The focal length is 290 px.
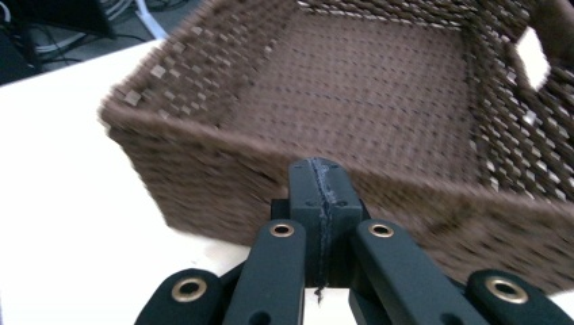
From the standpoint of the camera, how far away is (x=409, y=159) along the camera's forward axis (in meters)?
0.279

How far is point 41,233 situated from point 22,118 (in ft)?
0.507

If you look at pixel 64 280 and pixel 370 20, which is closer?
pixel 64 280

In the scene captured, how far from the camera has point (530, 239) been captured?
0.147 m

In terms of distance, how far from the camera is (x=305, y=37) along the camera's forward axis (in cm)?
41.0

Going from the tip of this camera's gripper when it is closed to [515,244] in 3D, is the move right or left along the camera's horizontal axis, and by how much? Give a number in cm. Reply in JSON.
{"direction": "right", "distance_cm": 11.0}

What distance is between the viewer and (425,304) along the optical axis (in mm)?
50

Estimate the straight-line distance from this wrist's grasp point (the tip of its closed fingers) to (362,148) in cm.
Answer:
18.5

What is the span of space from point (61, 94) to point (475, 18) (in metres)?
0.528

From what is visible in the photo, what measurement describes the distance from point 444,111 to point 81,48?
1.927m

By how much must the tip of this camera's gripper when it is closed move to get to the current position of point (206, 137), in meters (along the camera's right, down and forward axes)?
(-0.049, -0.020, 0.032)

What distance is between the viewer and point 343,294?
20.8 cm

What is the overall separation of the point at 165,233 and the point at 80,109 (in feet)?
0.634

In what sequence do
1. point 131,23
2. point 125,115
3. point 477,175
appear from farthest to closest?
point 131,23 → point 477,175 → point 125,115

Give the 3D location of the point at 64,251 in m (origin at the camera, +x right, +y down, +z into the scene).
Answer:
(-0.171, 0.068, 0.224)

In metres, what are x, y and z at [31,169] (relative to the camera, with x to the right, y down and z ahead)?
(-0.236, 0.007, 0.270)

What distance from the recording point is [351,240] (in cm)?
7.5

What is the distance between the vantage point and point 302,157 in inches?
4.92

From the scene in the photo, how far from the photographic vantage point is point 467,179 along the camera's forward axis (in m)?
0.266

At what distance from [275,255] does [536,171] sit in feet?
0.792

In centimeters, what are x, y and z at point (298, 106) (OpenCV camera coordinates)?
(1.2, -6.2, 32.2)

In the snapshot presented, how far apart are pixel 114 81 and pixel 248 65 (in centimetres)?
16.5

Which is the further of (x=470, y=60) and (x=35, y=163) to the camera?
(x=470, y=60)

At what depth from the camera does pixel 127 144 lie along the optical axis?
0.544 ft

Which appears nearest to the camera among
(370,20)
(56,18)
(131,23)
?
(370,20)

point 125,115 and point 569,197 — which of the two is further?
point 569,197

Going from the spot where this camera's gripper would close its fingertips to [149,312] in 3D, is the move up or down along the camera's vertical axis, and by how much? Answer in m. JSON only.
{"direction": "down", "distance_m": 0.019}
